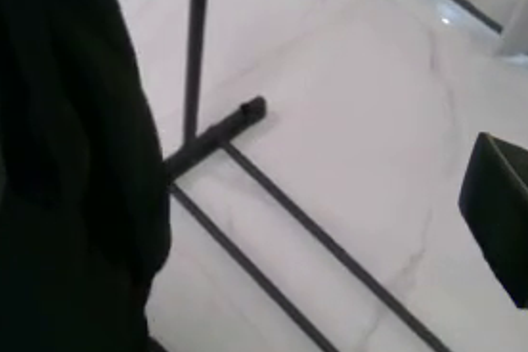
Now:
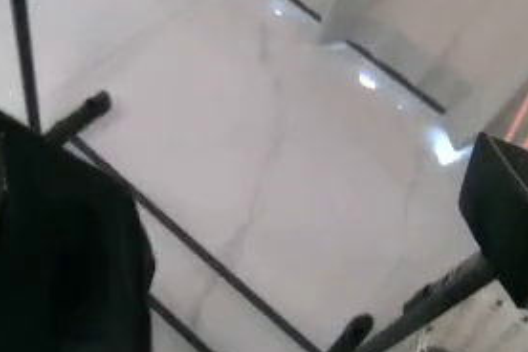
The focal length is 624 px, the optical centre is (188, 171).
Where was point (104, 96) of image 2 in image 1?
[259, 102]
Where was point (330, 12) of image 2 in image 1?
[515, 19]
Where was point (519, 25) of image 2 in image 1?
out of view
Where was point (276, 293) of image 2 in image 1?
[456, 336]
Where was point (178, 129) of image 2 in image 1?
[340, 142]
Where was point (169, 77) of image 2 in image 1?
[328, 85]
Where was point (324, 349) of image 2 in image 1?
out of view
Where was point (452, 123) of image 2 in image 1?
out of view
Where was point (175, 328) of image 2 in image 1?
out of view
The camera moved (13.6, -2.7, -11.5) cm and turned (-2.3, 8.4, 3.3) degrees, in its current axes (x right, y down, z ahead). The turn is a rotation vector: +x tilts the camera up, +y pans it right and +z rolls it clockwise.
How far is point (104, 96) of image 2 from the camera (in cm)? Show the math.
Same point in image 1: (259, 102)
Lens distortion: small
Without the rotation = (259, 102) rotated by (2.3, -8.4, -3.3) degrees = (163, 76)
Shift in x = 163 − 104 = 59 px
Pixels from centre = 163 − 188 = -25 px
Depth = (focal length × move right − pixels from centre × move ahead) ÷ shift = (624 × 13.6 − (-25) × (-11.5)) ÷ 59 = (8486.4 − 287.5) ÷ 59 = 8198.9 ÷ 59 = 139.0 cm
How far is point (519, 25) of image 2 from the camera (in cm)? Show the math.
Same point in image 1: out of view, so can't triangulate
Depth by eye ≈ 128.6 cm
